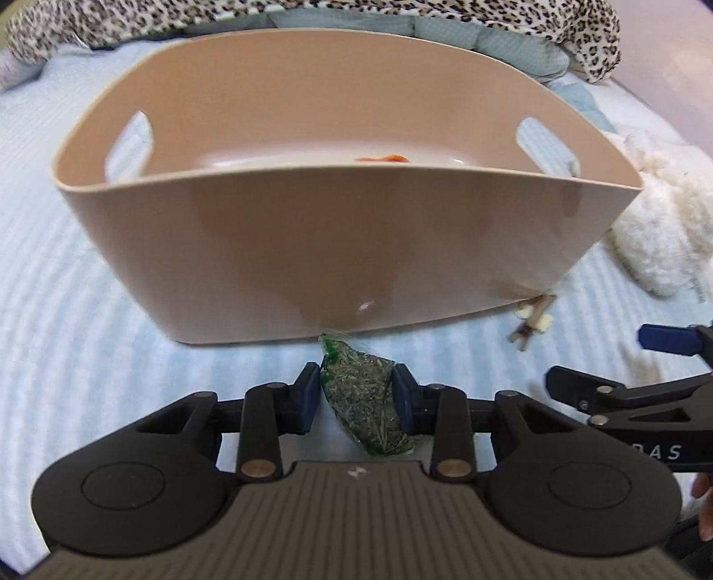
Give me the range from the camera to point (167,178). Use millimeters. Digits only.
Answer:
70
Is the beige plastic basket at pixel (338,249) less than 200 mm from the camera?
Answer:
yes
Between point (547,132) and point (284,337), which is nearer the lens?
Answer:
point (284,337)
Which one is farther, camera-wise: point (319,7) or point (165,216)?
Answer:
point (319,7)
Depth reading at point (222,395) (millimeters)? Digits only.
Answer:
149
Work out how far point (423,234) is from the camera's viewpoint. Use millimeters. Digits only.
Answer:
110
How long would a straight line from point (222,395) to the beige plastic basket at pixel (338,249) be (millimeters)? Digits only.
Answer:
98
